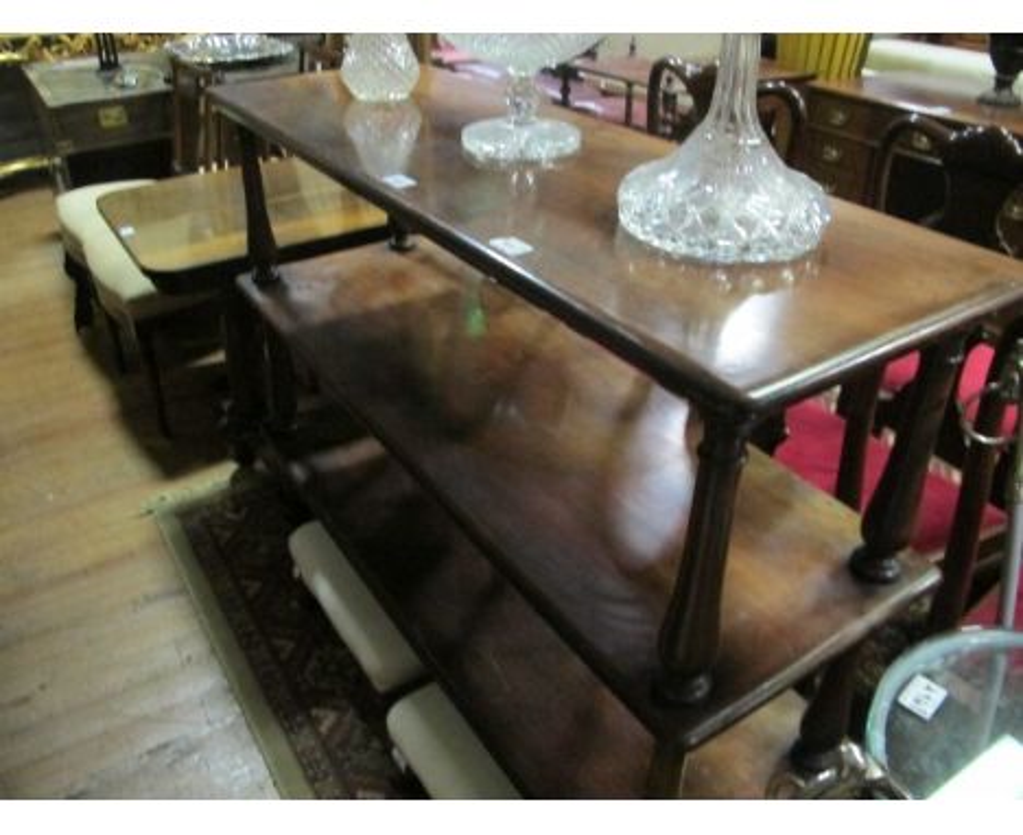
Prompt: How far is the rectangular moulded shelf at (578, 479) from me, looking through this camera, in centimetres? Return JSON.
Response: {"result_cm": 169.0}

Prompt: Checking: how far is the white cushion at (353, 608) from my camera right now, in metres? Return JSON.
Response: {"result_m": 2.033}

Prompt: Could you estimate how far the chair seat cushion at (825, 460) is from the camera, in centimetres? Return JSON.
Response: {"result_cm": 200.3}

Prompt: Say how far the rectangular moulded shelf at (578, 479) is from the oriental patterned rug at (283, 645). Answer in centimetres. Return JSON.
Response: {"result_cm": 74.5}

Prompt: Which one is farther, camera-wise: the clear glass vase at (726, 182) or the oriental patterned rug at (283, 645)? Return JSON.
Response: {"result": "oriental patterned rug"}

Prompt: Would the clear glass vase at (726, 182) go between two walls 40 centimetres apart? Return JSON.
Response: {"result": true}

